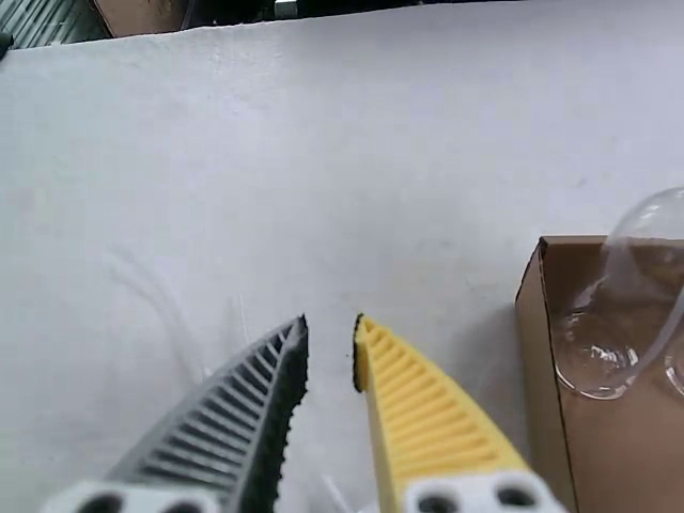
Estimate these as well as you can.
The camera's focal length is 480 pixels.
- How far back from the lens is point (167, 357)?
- Around 24.3 cm.
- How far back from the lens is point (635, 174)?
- Around 29.4 cm.
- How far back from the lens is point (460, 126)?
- Around 33.7 cm.
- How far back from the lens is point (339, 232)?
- Around 28.5 cm.
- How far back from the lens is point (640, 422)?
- Around 20.3 cm.
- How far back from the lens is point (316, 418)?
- Around 21.7 cm.
